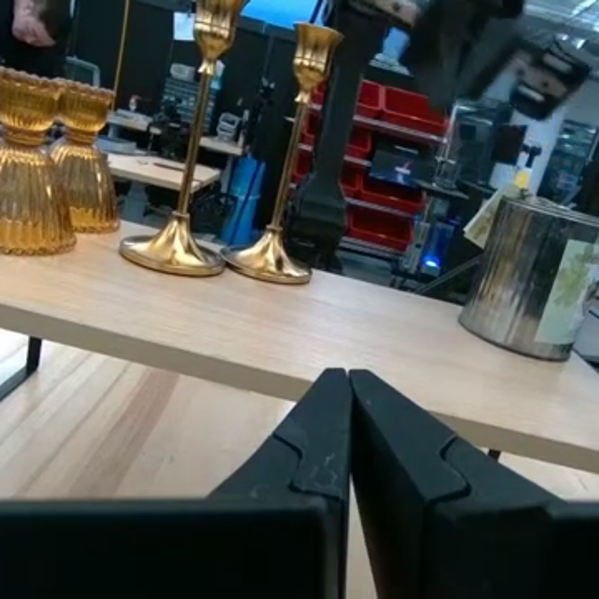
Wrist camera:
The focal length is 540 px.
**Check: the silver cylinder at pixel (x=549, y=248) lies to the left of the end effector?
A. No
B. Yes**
A

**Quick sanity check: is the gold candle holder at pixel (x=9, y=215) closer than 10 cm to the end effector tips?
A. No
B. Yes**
A

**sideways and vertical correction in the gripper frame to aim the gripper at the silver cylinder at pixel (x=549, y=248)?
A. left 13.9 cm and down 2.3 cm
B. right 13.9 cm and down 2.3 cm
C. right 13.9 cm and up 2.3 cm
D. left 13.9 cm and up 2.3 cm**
B

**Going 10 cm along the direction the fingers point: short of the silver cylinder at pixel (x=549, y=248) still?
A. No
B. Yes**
B

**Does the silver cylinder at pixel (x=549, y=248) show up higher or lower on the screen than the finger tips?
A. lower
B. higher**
B

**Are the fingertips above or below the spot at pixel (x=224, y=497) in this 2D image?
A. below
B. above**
B

